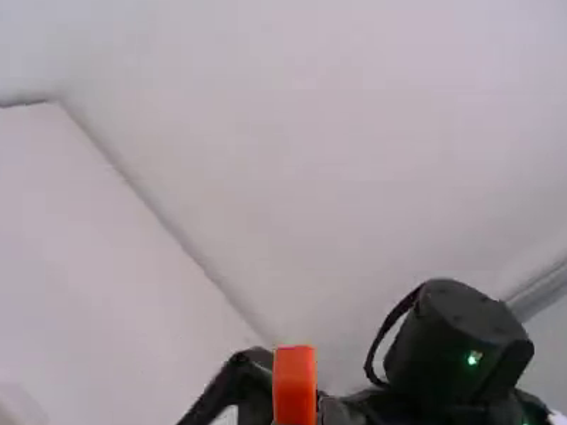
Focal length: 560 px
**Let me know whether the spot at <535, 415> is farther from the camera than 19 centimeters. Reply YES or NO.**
YES

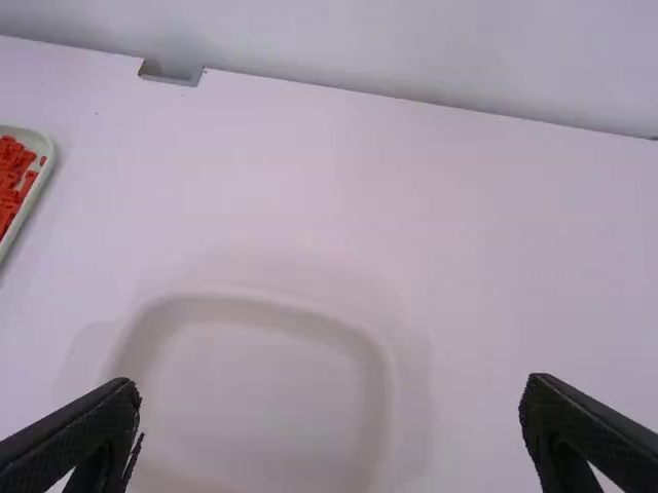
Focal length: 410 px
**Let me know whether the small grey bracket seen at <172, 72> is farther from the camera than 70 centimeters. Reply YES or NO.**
NO

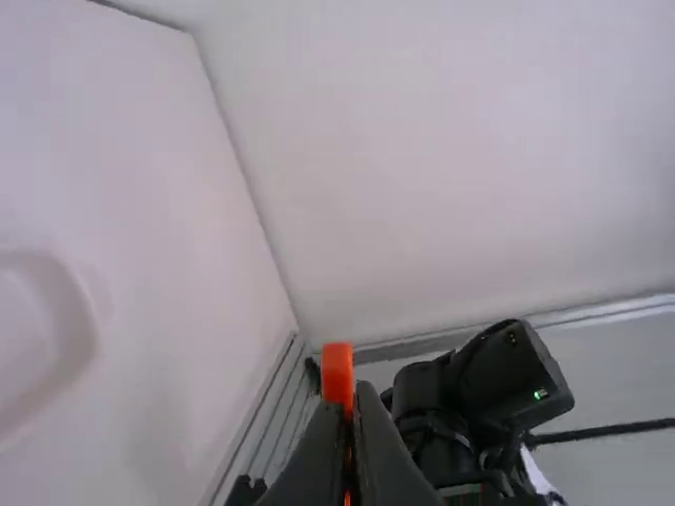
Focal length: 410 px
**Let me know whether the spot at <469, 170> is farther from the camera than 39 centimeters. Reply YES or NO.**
YES

